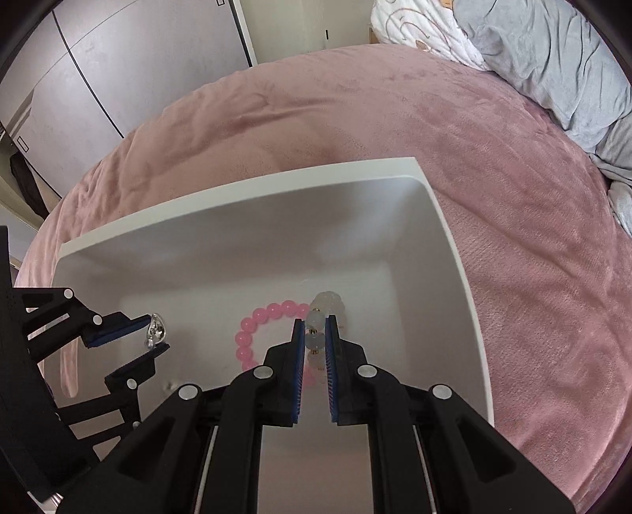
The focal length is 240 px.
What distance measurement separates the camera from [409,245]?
141 mm

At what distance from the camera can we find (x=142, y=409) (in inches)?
6.21

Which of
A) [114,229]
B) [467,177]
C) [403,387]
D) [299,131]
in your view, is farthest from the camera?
[299,131]

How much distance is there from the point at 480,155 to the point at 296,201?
0.28 meters

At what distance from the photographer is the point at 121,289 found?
0.615ft

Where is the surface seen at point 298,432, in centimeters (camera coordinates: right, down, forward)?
(-1.3, 12.7, 14.9)

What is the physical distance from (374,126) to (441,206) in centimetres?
13.8

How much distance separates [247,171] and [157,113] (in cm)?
28.6

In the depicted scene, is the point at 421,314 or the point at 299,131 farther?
the point at 299,131

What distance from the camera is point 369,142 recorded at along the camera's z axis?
0.26 metres

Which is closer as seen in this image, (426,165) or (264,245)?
(264,245)

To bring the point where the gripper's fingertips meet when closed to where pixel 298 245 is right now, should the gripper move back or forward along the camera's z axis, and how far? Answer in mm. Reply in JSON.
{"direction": "forward", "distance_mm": 31}

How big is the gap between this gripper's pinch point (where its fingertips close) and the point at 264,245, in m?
0.06

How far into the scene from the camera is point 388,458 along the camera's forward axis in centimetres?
4.3

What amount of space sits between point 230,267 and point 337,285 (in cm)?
8.5

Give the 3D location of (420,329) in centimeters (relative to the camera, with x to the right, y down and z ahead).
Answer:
(6.6, 4.2, 13.9)

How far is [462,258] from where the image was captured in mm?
189

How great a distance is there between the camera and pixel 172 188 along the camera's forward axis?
248 millimetres

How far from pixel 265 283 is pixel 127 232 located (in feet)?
0.38

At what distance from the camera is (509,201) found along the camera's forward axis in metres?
0.21

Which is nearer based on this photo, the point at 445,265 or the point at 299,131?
the point at 445,265

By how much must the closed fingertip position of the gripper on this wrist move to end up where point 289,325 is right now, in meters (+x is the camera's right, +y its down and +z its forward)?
(-0.022, 0.012, 0.054)

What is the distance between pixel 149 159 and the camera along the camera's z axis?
10.47 inches

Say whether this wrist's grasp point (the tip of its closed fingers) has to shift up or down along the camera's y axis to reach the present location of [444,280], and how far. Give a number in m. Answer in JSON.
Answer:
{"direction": "up", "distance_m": 0.028}

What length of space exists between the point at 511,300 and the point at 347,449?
18.5 cm

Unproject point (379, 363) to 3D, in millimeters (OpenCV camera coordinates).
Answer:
(48, 75, 165)

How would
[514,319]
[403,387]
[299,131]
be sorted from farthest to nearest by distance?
[299,131] → [514,319] → [403,387]
